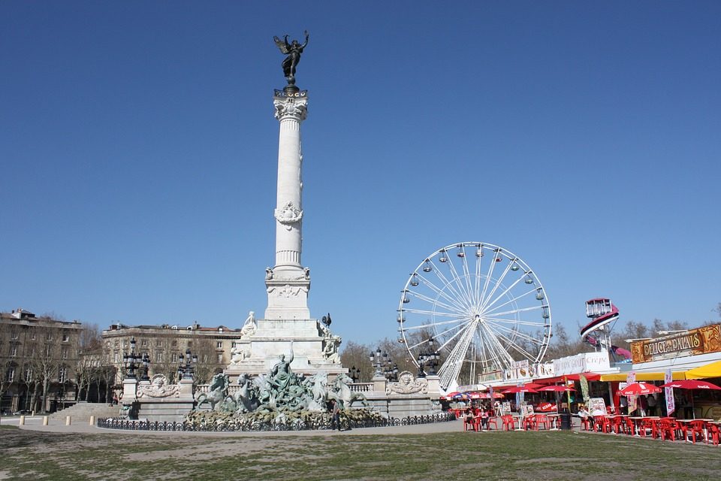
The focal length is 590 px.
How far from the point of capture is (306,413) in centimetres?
2600

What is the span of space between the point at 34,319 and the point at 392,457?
70129mm

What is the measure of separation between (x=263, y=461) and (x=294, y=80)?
37.8m

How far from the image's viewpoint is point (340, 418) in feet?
82.5

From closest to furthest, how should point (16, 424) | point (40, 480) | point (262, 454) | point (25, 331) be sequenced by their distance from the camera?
1. point (40, 480)
2. point (262, 454)
3. point (16, 424)
4. point (25, 331)

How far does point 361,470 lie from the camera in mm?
13000

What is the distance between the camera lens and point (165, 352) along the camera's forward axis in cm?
7588

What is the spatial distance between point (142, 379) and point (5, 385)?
34.9m

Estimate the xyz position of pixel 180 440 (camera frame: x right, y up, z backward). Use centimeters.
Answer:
(-627, -698, -2066)

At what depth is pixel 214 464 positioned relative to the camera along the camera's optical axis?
14469 millimetres

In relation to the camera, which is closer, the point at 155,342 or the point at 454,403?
the point at 454,403

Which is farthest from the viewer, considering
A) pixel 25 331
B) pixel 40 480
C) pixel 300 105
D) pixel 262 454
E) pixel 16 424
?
pixel 25 331

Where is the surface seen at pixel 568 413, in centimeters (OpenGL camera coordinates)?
(888, -737, -2523)

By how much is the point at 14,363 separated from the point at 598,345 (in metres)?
59.0

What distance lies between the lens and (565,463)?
13.8 metres

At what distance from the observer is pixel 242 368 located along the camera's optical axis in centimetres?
3619

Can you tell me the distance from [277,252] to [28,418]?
67.0 ft

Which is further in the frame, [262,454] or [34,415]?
[34,415]

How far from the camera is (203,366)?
230 feet

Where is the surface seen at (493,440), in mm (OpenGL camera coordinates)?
(4335, -6545, -19375)

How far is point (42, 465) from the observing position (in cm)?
1490

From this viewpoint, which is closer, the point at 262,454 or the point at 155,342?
the point at 262,454

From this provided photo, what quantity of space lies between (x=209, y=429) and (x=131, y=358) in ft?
41.8
